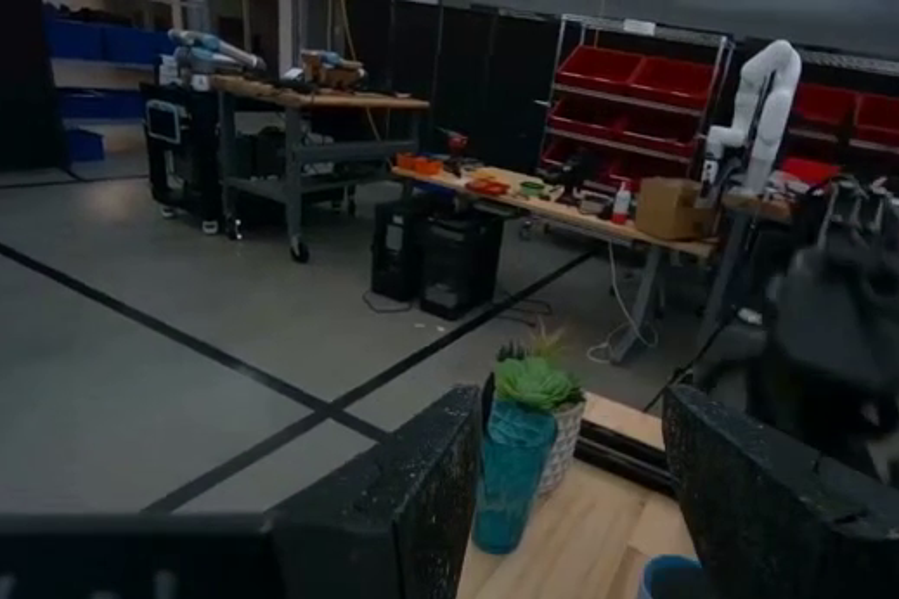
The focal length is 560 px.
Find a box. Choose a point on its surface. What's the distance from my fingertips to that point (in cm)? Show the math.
Where the fingertips would meet: at (582, 415), depth ≈ 11.0 cm
Box: at (671, 218), depth ≈ 271.6 cm
Forward = object depth - fingertip depth = 271.6 - 11.0 = 260.6 cm
Right of the fingertips ≈ 67.0 cm
Down from the fingertips ≈ -49.5 cm
Distance = √(forward² + right² + down²) = √(260.6² + 67.0² + (-49.5)²) = 273.6 cm
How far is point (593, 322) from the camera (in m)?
3.493
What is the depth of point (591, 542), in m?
0.671
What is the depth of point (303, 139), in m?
3.485
